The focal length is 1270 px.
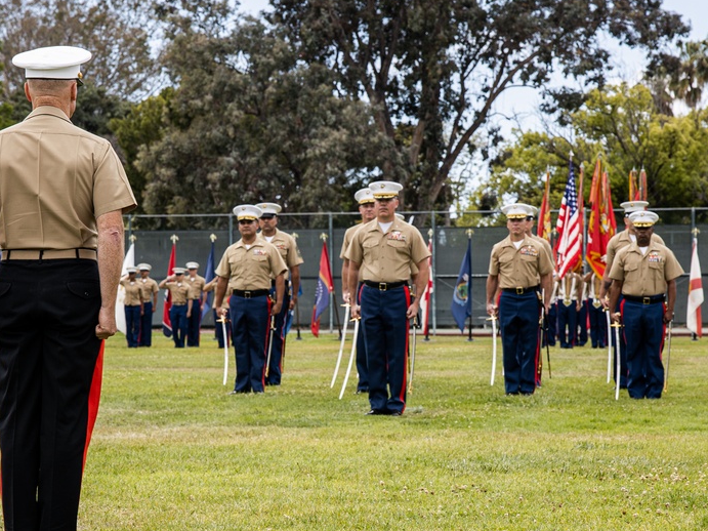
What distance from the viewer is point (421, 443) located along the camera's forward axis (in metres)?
9.90

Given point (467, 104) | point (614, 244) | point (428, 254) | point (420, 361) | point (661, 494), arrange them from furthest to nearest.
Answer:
point (467, 104) > point (420, 361) > point (614, 244) > point (428, 254) > point (661, 494)

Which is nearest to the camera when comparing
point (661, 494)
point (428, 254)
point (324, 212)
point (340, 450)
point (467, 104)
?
point (661, 494)

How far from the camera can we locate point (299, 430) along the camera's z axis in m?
11.0

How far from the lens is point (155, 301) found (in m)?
31.8

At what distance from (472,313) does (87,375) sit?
2726 cm

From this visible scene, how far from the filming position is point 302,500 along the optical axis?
7247mm

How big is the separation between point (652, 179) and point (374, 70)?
1337 cm

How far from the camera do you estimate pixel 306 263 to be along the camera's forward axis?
35.1 meters

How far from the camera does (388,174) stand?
133ft

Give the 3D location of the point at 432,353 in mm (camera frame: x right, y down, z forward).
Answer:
(1537, 1707, 24711)

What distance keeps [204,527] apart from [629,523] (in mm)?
2207

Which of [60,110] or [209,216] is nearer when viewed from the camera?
[60,110]

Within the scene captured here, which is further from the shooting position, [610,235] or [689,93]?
[689,93]

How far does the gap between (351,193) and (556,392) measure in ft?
88.2

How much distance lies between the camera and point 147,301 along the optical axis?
101 ft

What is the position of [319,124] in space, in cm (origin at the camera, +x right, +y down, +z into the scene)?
(-109, -441, 3966)

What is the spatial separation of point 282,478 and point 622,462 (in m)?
2.44

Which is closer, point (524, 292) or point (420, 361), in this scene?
point (524, 292)

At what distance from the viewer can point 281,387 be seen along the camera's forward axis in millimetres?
15913

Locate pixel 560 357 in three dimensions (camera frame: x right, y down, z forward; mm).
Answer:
(3856, 1710, 23684)

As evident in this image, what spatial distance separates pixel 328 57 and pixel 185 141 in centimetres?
590

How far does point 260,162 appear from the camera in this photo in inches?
1606
